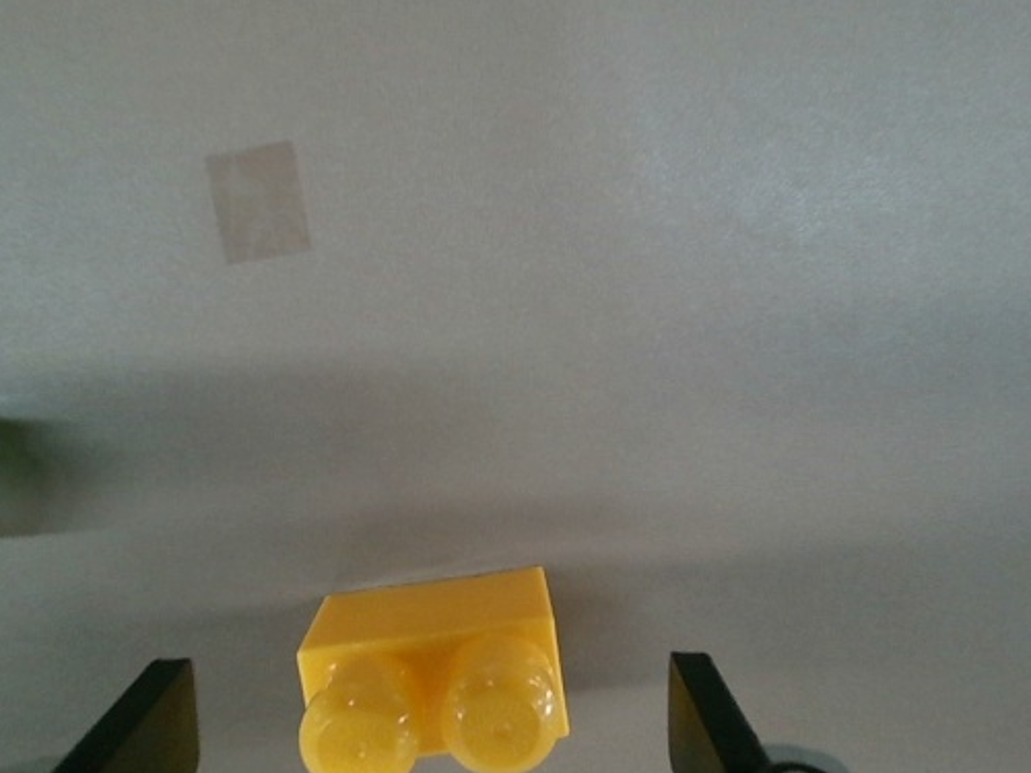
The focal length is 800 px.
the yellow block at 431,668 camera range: 19 centimeters
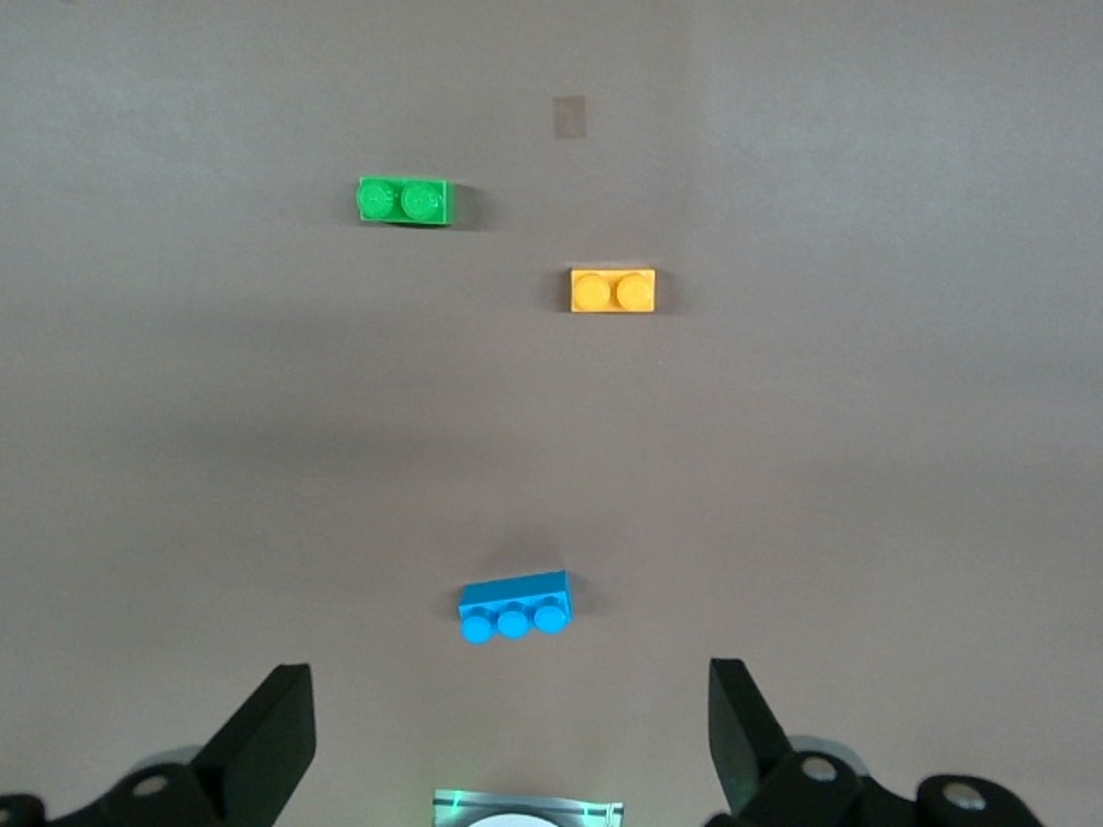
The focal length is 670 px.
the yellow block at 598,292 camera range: 49 centimeters
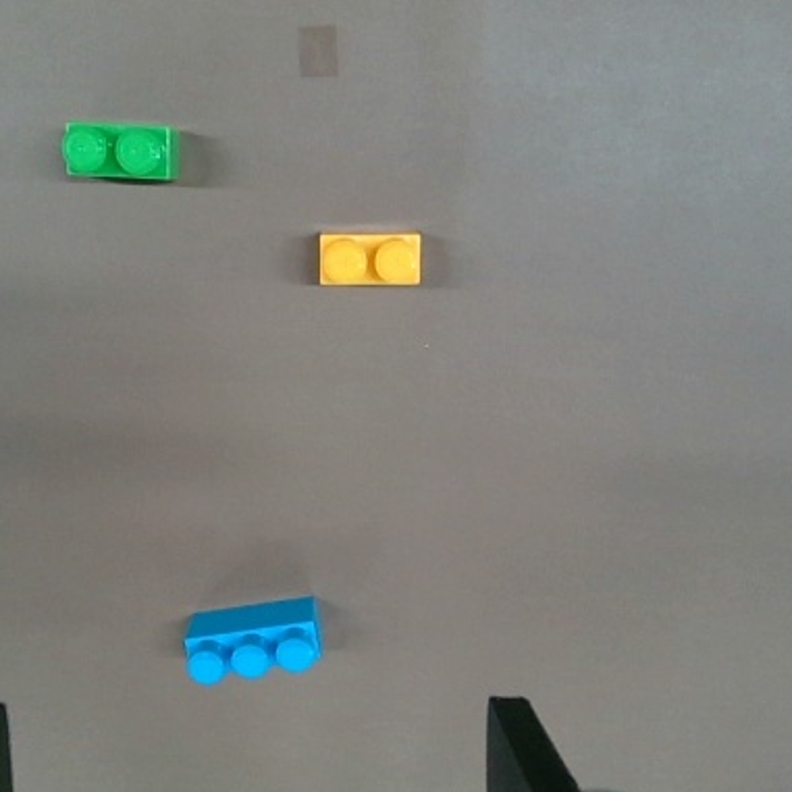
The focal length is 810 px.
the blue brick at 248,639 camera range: 58 centimeters
